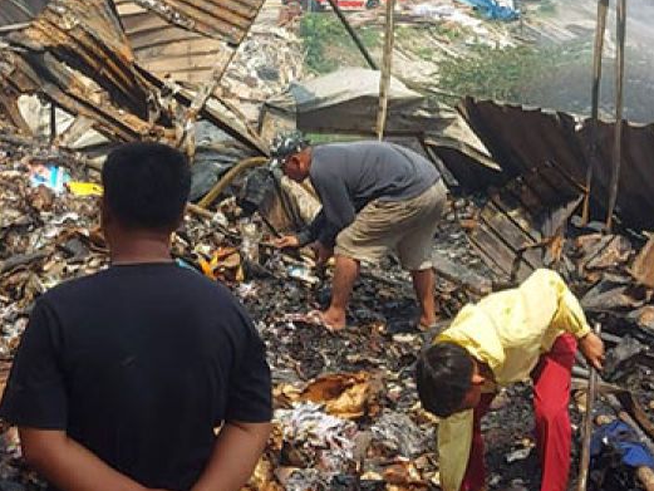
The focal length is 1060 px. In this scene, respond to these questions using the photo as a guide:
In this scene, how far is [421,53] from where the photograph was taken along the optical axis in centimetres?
2161

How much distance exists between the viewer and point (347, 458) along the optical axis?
14.1ft

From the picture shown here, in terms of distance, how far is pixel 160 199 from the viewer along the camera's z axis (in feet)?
6.35

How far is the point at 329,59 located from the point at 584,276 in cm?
1587

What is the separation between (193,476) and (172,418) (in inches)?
5.4

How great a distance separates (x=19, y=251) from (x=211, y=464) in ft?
14.2

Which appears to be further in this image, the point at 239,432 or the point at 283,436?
the point at 283,436

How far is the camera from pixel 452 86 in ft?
60.2

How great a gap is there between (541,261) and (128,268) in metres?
5.31

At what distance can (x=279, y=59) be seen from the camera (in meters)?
19.0

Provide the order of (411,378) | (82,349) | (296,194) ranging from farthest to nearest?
(296,194) → (411,378) → (82,349)

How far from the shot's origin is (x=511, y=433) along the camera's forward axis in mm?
4707

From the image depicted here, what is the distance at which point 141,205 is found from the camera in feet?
6.34

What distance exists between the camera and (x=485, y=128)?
26.5ft

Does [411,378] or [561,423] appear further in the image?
[411,378]

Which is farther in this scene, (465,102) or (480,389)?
(465,102)

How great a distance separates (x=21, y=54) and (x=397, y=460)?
4.46m

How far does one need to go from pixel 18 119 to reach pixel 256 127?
210cm

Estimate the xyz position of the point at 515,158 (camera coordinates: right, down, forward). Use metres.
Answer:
(1.42, -0.66, 8.09)

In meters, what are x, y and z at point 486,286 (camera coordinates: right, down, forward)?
(0.95, 0.24, 6.49)

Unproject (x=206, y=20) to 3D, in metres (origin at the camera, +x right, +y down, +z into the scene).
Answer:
(-0.86, -1.61, 7.46)

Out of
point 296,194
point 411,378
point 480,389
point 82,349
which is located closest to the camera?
point 82,349

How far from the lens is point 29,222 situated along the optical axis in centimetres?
624
